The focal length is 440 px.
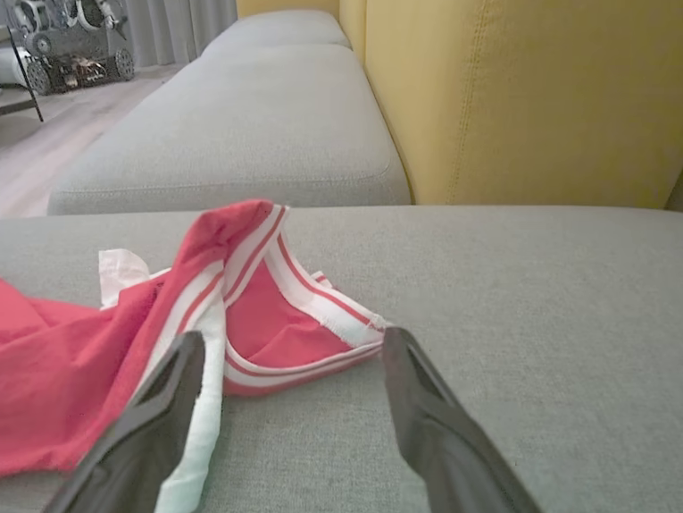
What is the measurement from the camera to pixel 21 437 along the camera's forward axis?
204mm

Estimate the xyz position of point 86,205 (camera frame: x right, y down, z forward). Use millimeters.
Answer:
(-381, -79, 628)

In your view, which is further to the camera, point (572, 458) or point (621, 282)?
point (621, 282)

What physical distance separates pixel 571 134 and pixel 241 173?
0.42m

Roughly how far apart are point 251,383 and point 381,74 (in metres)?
0.97

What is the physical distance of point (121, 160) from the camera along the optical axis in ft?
2.19

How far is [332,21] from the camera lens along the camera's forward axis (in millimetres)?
2216

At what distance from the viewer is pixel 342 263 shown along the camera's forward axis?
0.36m

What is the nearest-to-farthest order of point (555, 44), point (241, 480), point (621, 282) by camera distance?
point (241, 480) < point (621, 282) < point (555, 44)

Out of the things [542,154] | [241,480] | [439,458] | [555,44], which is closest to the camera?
[439,458]

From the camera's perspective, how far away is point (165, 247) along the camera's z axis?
38.5 centimetres

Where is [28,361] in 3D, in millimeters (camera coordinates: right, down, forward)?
(-167, 55, 211)

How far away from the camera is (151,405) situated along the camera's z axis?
79 mm

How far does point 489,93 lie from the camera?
54.2cm

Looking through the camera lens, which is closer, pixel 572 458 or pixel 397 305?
pixel 572 458

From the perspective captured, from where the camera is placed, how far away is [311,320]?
25.4 centimetres

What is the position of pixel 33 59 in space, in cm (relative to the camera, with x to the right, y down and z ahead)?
(-206.0, -133.3, 284.1)

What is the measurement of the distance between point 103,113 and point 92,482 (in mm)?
2752

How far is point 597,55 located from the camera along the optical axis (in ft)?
1.68

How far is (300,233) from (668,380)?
284mm

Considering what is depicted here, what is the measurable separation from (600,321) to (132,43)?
12.893 ft

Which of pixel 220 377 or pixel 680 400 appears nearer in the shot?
pixel 220 377

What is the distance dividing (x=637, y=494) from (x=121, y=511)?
9.26 inches
